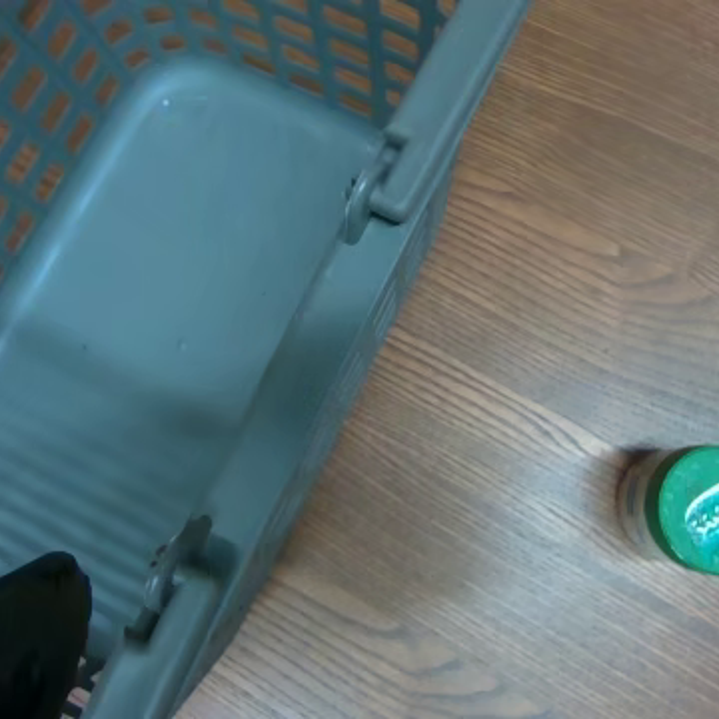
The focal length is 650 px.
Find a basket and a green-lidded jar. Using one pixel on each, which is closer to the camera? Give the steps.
Basket: at (122, 186), depth ≈ 44.3 cm
Green-lidded jar: at (700, 492), depth ≈ 32.6 cm
Compare the depths: 32.6 < 44.3
Answer: green-lidded jar
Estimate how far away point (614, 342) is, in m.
0.43
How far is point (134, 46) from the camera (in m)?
0.43
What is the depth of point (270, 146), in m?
0.45
